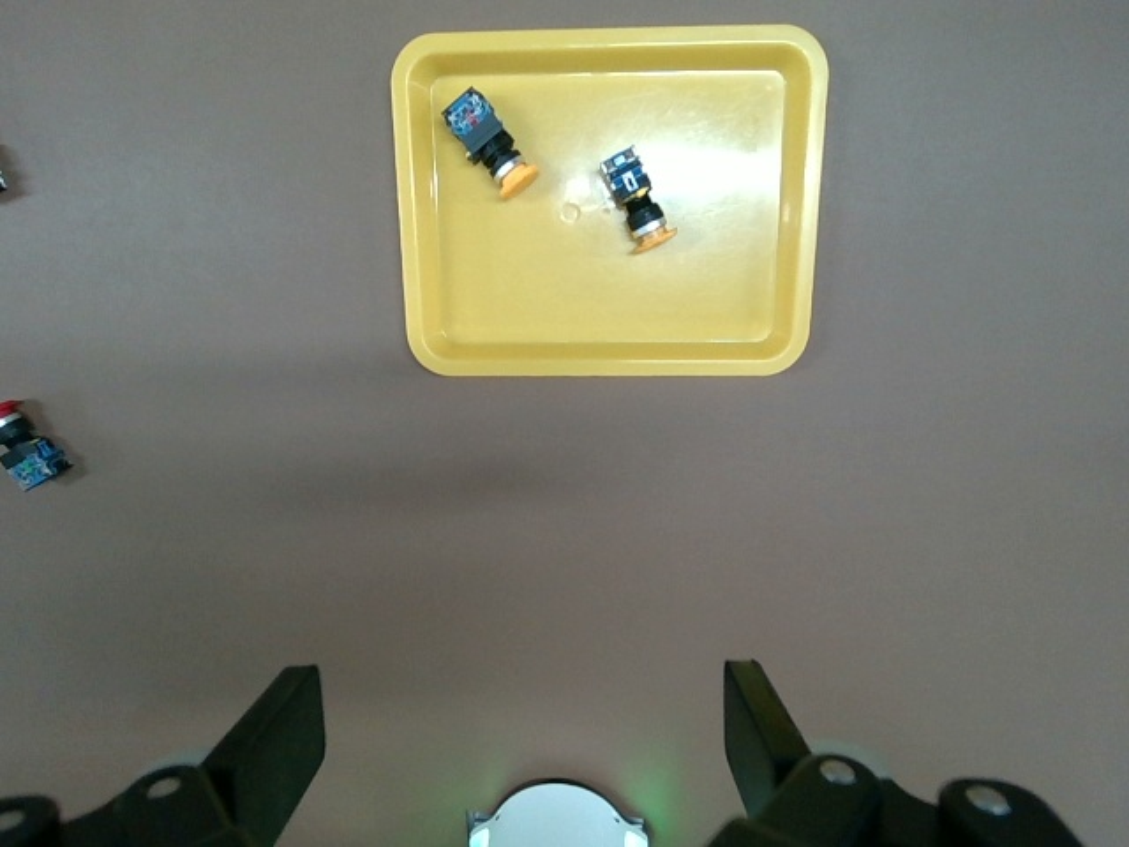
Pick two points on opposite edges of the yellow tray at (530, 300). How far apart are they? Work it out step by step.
Actual size ≈ 33.4 cm
Opposite edges: (398, 202), (820, 199)
Apparent size = √((820 - 398)² + (202 - 199)²) = 422 px
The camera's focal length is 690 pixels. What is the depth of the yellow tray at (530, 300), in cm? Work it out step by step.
Depth = focal length × actual size / apparent size = 690 × 33.4 / 422 = 54.6 cm
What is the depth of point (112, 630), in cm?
68.8
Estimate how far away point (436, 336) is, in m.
0.59
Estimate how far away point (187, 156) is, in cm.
56.9
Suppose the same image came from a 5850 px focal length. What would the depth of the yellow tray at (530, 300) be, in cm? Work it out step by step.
Depth = focal length × actual size / apparent size = 5850 × 33.4 / 422 = 463.0 cm
